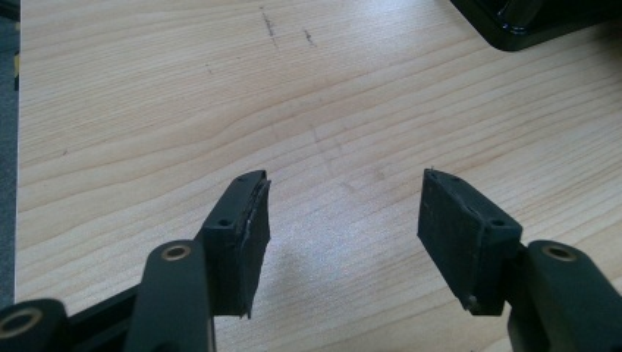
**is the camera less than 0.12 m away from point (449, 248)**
Yes.

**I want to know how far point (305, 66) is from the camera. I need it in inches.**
7.3

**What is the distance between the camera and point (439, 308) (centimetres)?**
12.8

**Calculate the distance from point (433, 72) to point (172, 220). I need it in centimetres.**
16.0

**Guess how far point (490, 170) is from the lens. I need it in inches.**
6.1

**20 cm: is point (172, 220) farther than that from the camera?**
No.

